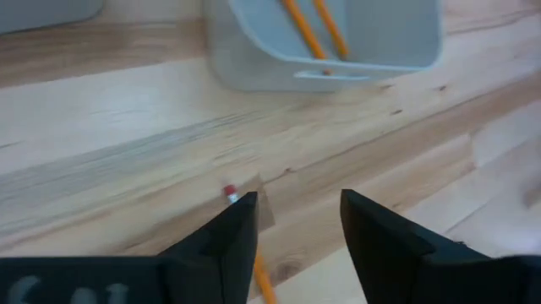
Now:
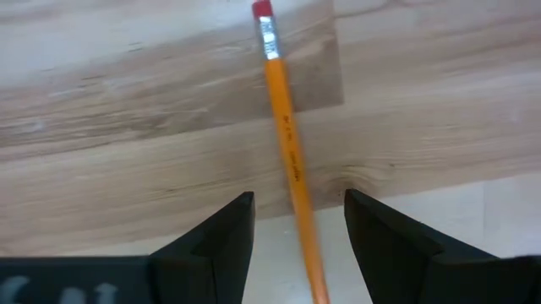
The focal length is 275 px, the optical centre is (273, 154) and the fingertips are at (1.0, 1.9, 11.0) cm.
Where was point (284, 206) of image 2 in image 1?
[256, 290]
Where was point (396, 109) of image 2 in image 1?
[300, 220]
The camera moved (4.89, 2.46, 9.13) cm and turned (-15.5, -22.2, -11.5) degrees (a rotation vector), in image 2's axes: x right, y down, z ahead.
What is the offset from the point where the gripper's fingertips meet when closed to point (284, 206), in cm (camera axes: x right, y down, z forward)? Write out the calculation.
Same point in image 1: (256, 290)
Lens distortion: small
Without the rotation = (256, 290) rotated by (15.5, 22.2, 11.5) degrees = (344, 214)
Shift in x = 344 - 284 = 60 px
Pixels from centre = 344 - 273 = 71 px
Depth = (focal length * move right - pixels from centre * move ahead) / shift = (275 * 4.89 - 71 * 9.13) / 60 = (1344.75 - 648.23) / 60 = 696.52 / 60 = 11.6 cm
Right of the camera = (x - centre x) * depth / focal length = (284 - 273) * 11.6 / 275 = 0.5 cm
Down from the camera = (y - centre y) * depth / focal length = (206 - 154) * 11.6 / 275 = 2.2 cm
Offset = (right, down, depth) - fingertips = (0.5, 2.2, 11.6) - (1.0, 1.9, 11.0) = (-0.5, 0.3, 0.6) cm
If I closed now, would that point be between the fingertips? yes
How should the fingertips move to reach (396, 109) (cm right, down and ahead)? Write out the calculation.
Same point in image 1: (300, 220)
Lens distortion: small
Without the rotation = (300, 220) rotated by (15.5, 22.2, 11.5) degrees = (407, 163)
Shift in y = 163 - 109 = 54 px
Pixels from centre = 163 - 154 = 9 px
Depth = (focal length * move down - pixels from centre * move ahead) / shift = (275 * 2.46 - 9 * 9.13) / 54 = (676.5 - 82.17) / 54 = 594.33 / 54 = 11.0 cm
Right of the camera = (x - centre x) * depth / focal length = (396 - 273) * 11.0 / 275 = 4.9 cm
Down from the camera = (y - centre y) * depth / focal length = (109 - 154) * 11.0 / 275 = -1.8 cm
Offset = (right, down, depth) - fingertips = (4.9, -1.8, 11.0) - (1.0, 1.9, 11.0) = (3.9, -3.7, 0.0) cm
If I closed now, would that point be between the fingertips? no
